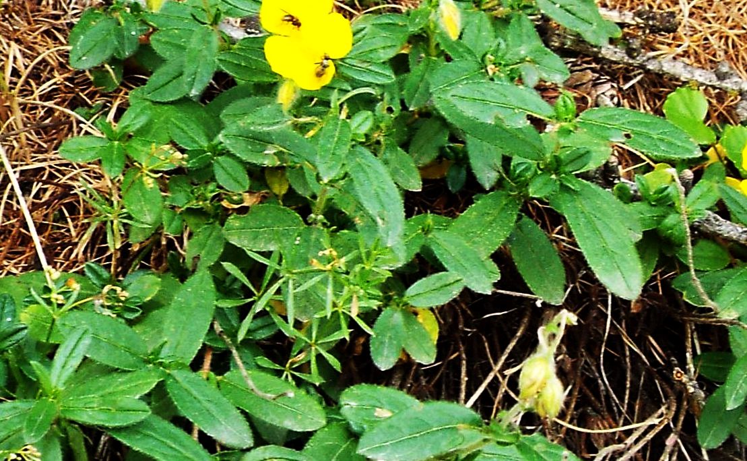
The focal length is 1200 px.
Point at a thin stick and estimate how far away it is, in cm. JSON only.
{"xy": [690, 242], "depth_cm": 33.0}
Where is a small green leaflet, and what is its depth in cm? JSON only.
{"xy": [639, 133], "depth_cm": 31.2}
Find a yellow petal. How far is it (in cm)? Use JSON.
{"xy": [329, 35], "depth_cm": 30.3}
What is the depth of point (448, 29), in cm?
32.2
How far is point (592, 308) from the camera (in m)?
0.334
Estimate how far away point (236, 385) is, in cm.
29.3
